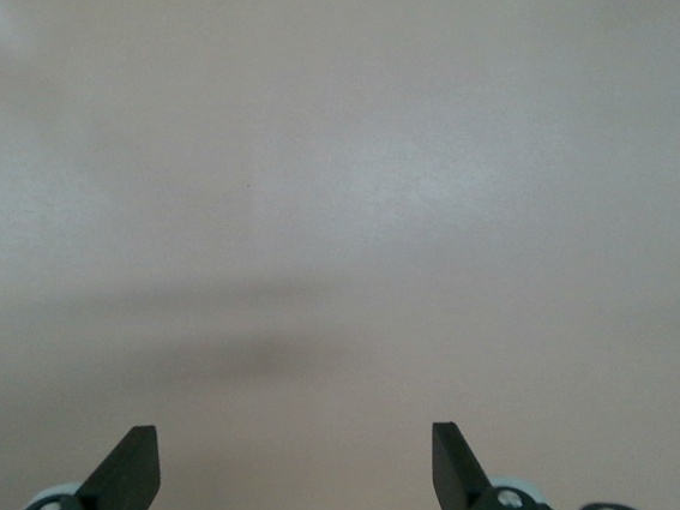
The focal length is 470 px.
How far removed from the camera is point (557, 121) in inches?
22.61

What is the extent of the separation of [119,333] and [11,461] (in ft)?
0.74

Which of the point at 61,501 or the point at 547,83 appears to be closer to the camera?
the point at 61,501

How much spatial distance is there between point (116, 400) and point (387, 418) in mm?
353

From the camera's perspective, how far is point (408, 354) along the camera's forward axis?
1.943 ft

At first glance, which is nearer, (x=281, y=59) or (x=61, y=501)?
(x=61, y=501)

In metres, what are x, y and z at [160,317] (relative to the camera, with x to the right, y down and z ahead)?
(-0.231, 0.080, 0.587)

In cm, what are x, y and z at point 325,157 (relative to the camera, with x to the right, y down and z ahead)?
(-1.8, -12.0, 57.7)

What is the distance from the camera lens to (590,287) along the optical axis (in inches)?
23.10

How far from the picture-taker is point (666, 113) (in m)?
0.57

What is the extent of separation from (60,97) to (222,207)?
0.24 metres

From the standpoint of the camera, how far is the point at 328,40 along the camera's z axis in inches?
22.35

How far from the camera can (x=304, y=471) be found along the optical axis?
0.60 metres

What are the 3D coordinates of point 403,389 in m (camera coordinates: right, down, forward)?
(0.081, 0.172, 0.595)

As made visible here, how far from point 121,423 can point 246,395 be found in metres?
0.17

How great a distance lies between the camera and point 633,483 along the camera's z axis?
23.75 inches

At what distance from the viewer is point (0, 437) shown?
59.0 centimetres

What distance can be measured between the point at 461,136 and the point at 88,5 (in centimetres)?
48.8

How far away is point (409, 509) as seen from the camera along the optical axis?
0.60 metres

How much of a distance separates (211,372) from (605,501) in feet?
1.77

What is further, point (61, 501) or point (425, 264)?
point (425, 264)
